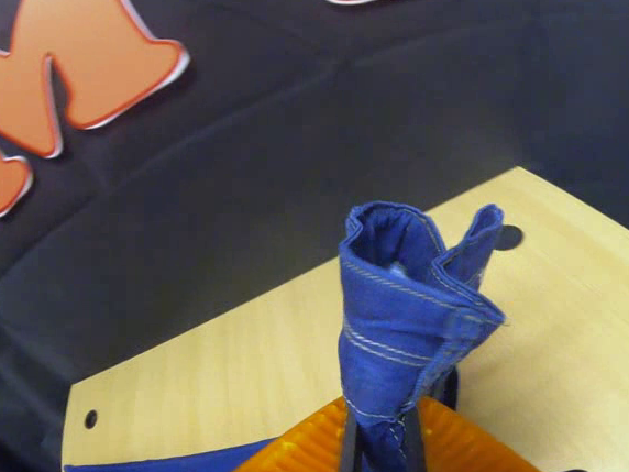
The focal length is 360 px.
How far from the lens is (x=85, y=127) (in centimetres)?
38.4

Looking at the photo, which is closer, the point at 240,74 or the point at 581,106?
the point at 240,74

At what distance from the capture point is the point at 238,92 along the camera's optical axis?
416 millimetres

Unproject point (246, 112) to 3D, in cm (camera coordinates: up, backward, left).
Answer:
(18.2, -43.6, 9.3)

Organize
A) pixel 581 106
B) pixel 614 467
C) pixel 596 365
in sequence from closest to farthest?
pixel 614 467 → pixel 596 365 → pixel 581 106

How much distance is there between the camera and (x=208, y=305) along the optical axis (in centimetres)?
59.5

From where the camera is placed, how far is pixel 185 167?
46.6cm

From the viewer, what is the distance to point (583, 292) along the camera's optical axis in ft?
1.023

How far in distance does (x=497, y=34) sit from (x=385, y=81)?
20.2cm

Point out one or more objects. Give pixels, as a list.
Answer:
- jeans [406, 306]

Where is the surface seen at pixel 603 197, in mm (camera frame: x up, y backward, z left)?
(95, -526, -561)

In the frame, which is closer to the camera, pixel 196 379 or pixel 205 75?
pixel 205 75

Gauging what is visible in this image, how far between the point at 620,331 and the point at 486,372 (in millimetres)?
154

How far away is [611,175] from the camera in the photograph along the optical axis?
0.495 m

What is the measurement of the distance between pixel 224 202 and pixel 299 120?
0.171 metres

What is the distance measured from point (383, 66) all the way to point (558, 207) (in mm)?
351

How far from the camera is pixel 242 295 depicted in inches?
23.59

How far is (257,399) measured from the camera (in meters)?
0.407
